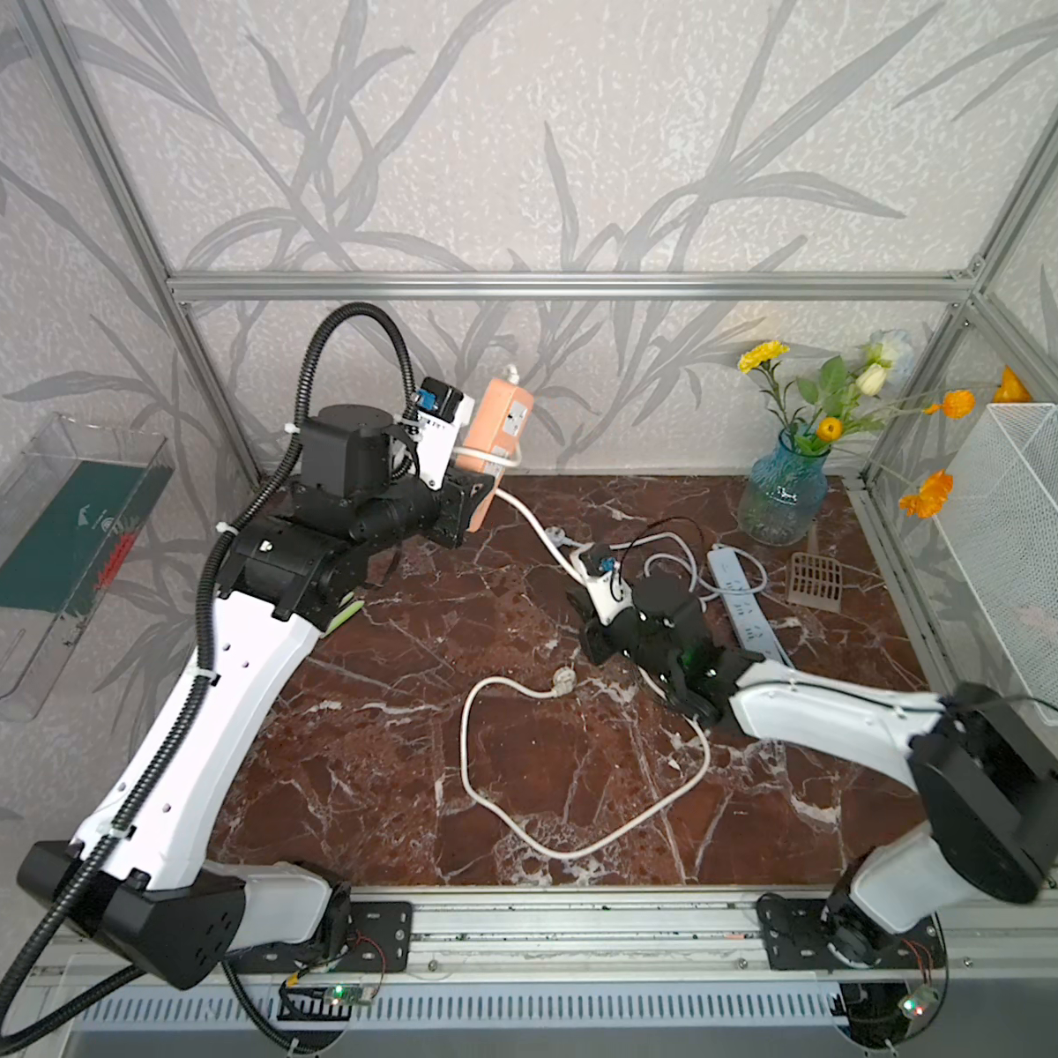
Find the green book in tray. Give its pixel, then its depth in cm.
(66, 559), 68.1 cm
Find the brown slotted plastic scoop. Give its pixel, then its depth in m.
(815, 579), 1.051 m
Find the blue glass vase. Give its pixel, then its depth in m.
(782, 497), 1.048 m
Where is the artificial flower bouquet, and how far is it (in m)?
(818, 413), 1.023 m
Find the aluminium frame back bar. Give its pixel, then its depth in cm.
(444, 286), 136.8 cm
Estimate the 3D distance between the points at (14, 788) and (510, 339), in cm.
86.6
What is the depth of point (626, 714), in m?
0.928
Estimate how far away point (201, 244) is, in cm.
92.7
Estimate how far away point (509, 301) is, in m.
1.009
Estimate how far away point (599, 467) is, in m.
1.270
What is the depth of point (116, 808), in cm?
39.4
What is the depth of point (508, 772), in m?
0.879
